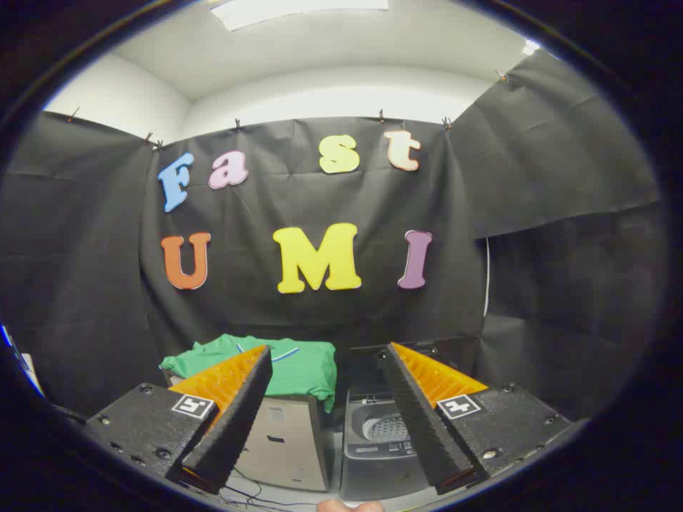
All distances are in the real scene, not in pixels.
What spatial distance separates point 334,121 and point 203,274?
1152mm

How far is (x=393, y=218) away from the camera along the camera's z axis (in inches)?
39.80

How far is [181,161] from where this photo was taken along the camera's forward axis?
1.019 metres

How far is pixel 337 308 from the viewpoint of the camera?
38.79 inches

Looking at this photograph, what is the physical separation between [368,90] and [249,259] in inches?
55.41

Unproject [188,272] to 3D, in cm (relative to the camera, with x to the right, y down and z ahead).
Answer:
(-79.0, 9.2, 99.6)

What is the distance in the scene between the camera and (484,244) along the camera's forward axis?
0.957 metres

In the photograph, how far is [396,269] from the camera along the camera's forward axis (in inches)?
39.39

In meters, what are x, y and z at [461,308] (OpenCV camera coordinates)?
(0.587, 0.288, 0.980)

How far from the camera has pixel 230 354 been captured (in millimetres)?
503

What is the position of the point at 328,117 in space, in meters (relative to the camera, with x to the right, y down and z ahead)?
(-0.063, -0.880, 1.044)

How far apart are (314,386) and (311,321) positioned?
623mm

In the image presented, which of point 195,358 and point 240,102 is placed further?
point 240,102

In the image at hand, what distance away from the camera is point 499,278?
0.869 m

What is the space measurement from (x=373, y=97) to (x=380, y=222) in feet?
3.236

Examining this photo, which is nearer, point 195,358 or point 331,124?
point 195,358

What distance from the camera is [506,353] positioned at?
28.07 inches

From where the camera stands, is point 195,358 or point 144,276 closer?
point 195,358

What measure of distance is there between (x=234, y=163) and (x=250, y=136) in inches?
8.74

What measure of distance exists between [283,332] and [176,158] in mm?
1360

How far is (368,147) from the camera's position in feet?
3.393
